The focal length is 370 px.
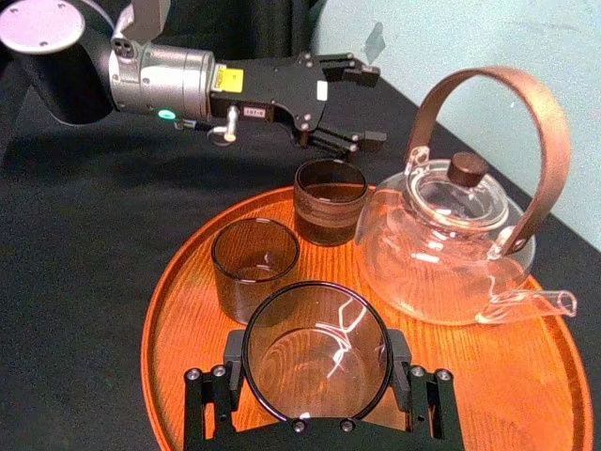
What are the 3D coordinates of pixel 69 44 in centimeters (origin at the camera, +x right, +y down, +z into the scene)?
(-17.1, -13.6, 26.7)

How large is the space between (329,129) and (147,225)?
0.687ft

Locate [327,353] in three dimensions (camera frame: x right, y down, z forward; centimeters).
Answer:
(1.3, 6.6, 19.9)

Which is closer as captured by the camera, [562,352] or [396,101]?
[562,352]

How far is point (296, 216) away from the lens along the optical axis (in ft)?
1.199

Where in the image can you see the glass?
[315,362]

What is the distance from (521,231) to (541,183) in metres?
0.034

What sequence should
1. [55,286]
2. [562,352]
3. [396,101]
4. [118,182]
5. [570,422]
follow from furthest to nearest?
[396,101]
[118,182]
[55,286]
[562,352]
[570,422]

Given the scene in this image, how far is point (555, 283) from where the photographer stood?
351 millimetres

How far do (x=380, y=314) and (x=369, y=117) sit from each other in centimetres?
36.7

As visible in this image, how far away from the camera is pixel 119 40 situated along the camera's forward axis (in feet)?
0.887

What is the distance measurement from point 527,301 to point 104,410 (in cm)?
29.5

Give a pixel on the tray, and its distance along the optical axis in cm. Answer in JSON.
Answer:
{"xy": [488, 376], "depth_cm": 27.6}

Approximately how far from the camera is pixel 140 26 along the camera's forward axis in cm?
26.5

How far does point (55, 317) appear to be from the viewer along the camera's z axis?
0.971ft

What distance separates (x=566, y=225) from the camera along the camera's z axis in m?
0.413

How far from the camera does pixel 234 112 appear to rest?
30.6 centimetres

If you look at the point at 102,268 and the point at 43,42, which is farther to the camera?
the point at 102,268

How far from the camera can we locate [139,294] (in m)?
0.316
